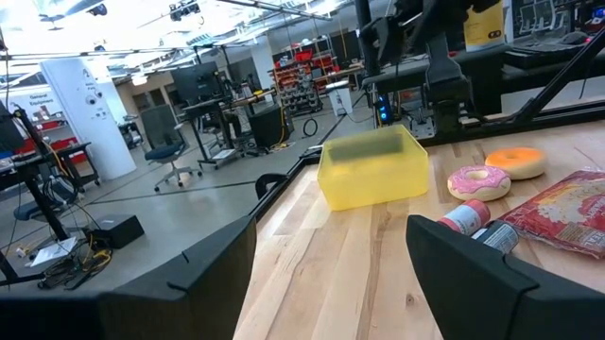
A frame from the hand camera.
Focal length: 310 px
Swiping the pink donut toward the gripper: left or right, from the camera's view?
left

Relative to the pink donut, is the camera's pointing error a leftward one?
yes

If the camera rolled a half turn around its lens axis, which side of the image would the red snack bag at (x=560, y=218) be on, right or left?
left

